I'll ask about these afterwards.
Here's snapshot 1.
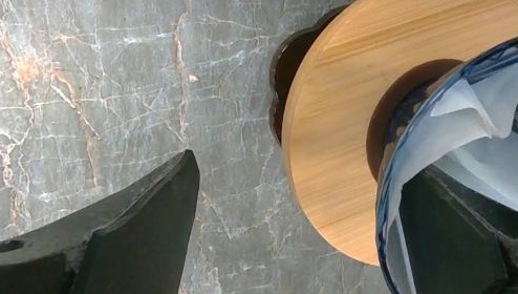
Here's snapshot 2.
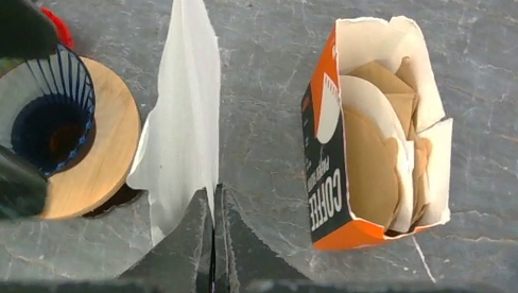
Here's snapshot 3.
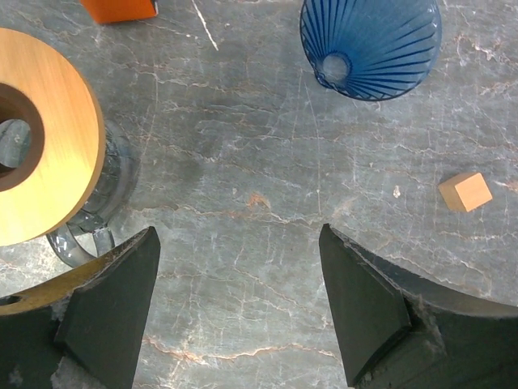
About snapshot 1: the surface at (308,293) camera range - 31 centimetres
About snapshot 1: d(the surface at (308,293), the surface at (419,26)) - 21 centimetres
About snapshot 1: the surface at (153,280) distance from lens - 11 centimetres
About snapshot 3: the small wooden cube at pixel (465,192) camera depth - 30 centimetres
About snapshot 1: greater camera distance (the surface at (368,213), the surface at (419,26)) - The surface at (368,213)
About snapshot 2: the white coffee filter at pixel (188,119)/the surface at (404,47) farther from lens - The surface at (404,47)
